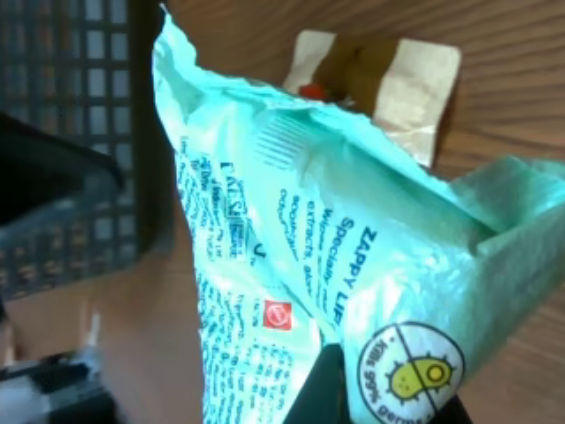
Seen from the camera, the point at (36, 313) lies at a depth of 93.1 cm.
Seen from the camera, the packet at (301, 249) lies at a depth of 9.2 cm.
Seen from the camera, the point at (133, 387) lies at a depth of 84.4 cm.
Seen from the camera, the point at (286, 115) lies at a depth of 10.4 cm.
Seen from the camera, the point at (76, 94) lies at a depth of 57.2 cm.
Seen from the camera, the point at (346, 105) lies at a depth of 33.7 cm.
